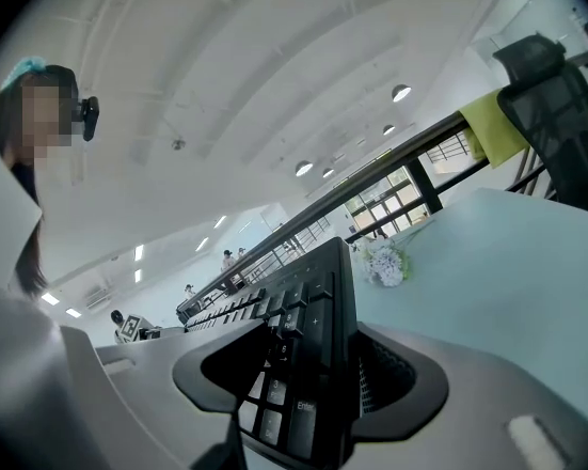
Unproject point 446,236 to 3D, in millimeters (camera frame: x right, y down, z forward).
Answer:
(366, -1, 293)

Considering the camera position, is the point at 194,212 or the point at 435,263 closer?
the point at 435,263

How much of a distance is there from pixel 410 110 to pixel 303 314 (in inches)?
259.88

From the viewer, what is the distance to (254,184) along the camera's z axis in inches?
175.14

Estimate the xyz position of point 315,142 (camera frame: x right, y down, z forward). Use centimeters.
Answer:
(65.4, -299.1, 479.4)

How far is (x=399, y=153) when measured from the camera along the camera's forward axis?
518 millimetres

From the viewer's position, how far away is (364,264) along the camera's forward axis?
35.5 cm

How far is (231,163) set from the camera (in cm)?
386.2

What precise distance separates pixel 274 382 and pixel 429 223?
556 mm

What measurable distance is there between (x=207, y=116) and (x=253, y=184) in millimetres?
2189

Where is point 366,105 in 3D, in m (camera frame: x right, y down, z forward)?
(2.117, -3.977, 3.865)

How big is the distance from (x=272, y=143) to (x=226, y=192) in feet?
6.02

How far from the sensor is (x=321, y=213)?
2.415ft

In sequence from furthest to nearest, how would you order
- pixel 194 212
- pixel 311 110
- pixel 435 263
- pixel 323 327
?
pixel 311 110 > pixel 194 212 > pixel 435 263 > pixel 323 327

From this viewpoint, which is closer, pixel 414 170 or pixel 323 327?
pixel 323 327

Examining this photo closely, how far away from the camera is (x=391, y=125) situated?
4.37 meters

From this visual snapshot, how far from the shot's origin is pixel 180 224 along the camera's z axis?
8.619ft

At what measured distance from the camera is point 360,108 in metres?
3.96

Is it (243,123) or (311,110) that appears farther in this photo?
(311,110)

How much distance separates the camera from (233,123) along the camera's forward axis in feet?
9.44

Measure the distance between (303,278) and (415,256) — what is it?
0.34 m

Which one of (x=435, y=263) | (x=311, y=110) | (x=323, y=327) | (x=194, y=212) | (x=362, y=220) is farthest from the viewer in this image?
(x=362, y=220)

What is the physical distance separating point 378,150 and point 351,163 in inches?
45.11
